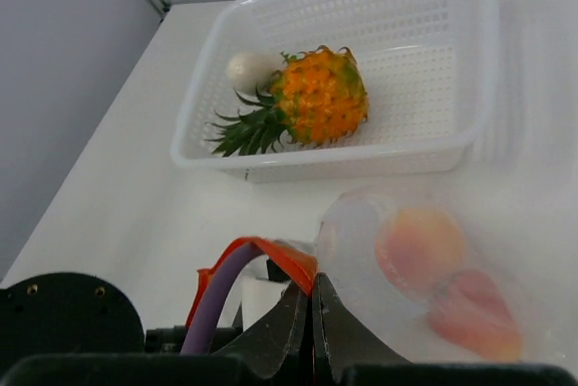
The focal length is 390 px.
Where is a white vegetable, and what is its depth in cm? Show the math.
Pixel: (251, 70)
Endpoints: (226, 73), (273, 73)
Size in pixels = 273 − 226 = 47 px
True size ≈ 5.3 cm
Depth = focal length × true size / size in pixels = 390 × 5.3 / 47 = 44.0 cm
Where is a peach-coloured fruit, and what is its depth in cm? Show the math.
Pixel: (469, 314)
Endpoints: (436, 292), (520, 332)
Size in pixels = √((520 − 436)² + (332 − 292)²) = 93 px
True size ≈ 7.7 cm
Depth = focal length × true size / size in pixels = 390 × 7.7 / 93 = 32.3 cm
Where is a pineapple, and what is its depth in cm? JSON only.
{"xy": [315, 103], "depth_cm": 41.5}
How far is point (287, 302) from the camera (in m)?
0.111
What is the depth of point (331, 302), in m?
0.111
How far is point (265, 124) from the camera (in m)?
0.450
